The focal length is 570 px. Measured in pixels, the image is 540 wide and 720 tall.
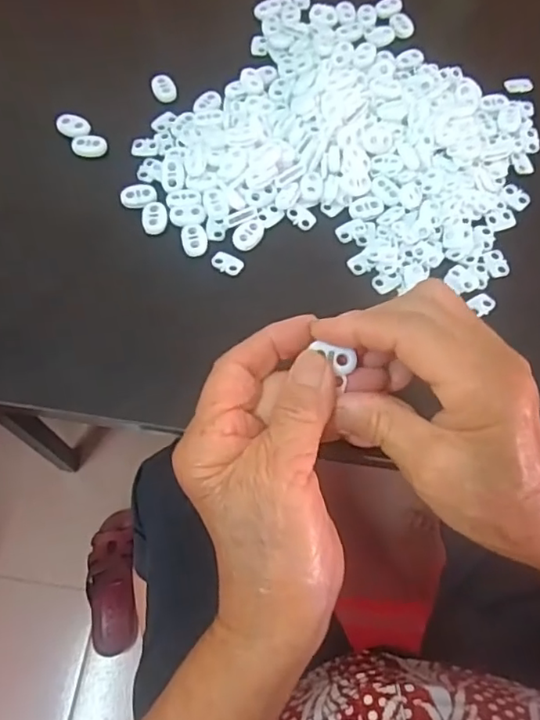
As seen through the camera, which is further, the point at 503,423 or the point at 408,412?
the point at 408,412

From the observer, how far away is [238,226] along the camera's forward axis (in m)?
0.356

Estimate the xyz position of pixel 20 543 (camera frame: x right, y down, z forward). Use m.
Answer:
(-0.458, 0.337, 1.048)

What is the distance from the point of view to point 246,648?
0.712 ft

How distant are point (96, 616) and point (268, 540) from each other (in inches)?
33.49

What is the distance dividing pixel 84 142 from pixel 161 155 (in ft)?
0.170

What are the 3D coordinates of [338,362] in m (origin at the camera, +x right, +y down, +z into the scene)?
(0.031, 0.001, 0.255)

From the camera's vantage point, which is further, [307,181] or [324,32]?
[324,32]

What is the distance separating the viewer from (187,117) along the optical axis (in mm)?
389

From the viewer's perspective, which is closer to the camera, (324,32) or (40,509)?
(324,32)

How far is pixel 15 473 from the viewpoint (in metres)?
1.032

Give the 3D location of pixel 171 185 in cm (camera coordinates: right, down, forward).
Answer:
(-6.3, -11.2, 36.6)

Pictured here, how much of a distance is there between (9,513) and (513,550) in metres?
1.003

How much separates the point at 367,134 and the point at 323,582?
0.931 ft

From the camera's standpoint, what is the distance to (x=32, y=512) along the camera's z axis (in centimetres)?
105.2

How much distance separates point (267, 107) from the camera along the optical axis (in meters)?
0.386

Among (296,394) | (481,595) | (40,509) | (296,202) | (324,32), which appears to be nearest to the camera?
(296,394)

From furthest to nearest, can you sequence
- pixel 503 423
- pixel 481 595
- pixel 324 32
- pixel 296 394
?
pixel 481 595, pixel 324 32, pixel 296 394, pixel 503 423

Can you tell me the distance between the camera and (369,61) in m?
0.409

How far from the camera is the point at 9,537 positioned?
103.8 centimetres

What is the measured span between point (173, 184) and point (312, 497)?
23.3cm

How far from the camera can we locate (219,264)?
1.137 feet

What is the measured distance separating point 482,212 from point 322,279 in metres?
0.114
